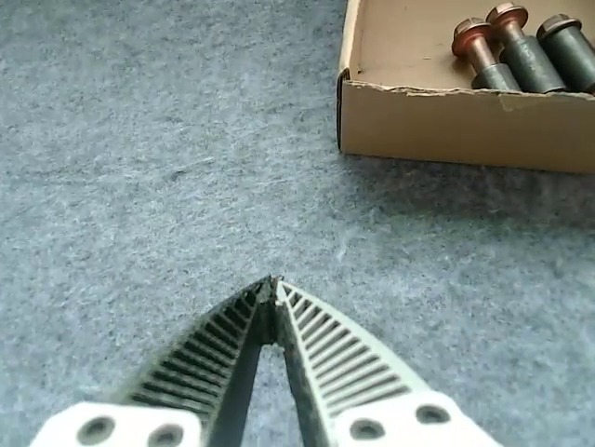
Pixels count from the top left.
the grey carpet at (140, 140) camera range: 21.8 centimetres
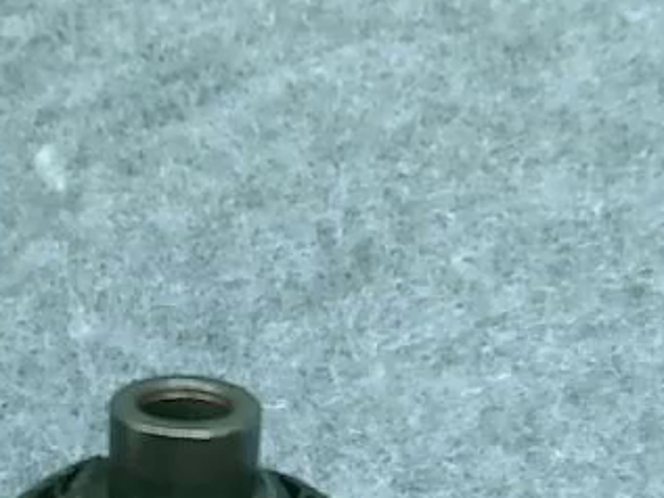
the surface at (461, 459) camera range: 16.9 centimetres
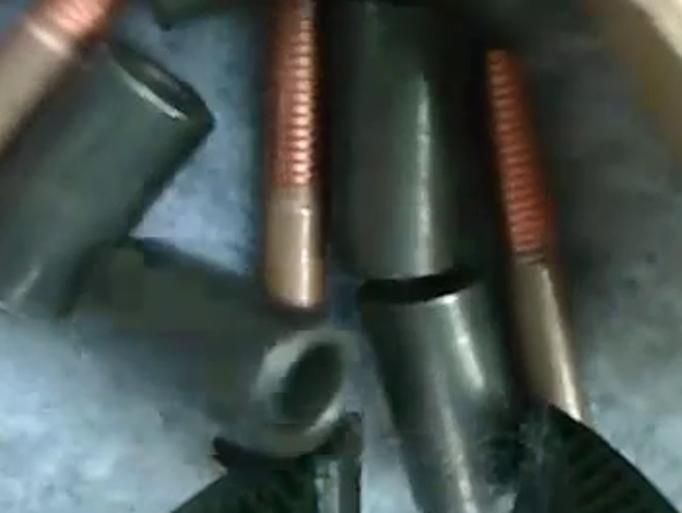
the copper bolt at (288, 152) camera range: 11.2 centimetres
